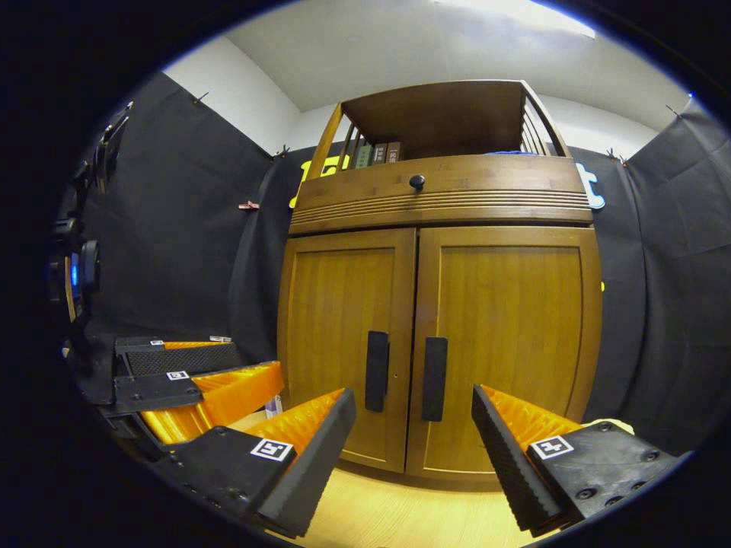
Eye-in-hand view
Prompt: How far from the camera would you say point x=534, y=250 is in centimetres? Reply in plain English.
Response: The camera sees point x=534, y=250 at a depth of 28.1 cm.

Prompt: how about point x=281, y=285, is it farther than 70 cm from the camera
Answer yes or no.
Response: No

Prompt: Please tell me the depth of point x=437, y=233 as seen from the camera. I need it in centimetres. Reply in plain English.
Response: The camera is separated from point x=437, y=233 by 35.4 cm.

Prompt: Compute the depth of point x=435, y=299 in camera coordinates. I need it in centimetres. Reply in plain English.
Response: The camera depth at point x=435, y=299 is 33.8 cm.

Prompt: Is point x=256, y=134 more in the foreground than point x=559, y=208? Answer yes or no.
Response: No

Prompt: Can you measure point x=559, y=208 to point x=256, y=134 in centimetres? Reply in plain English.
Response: The estimated distance from point x=256, y=134 to point x=559, y=208 is 210.3 cm.

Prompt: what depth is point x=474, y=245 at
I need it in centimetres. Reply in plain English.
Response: Relative to the camera, point x=474, y=245 sits at a depth of 32.4 cm.

